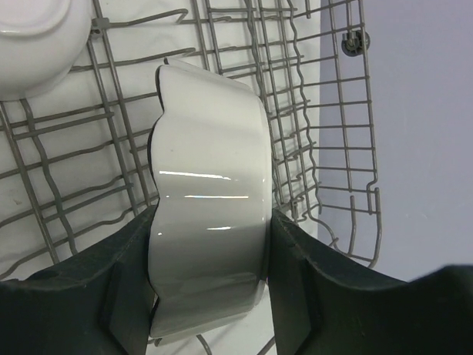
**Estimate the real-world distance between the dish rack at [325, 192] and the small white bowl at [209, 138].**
41.5 centimeters.

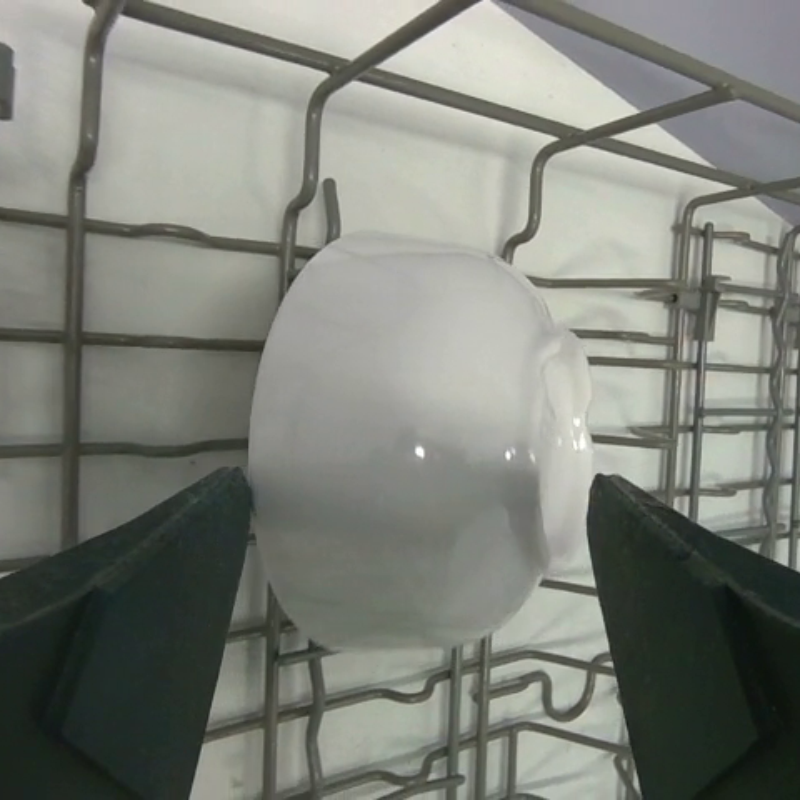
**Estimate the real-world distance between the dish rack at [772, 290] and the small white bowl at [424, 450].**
28.4 centimeters.

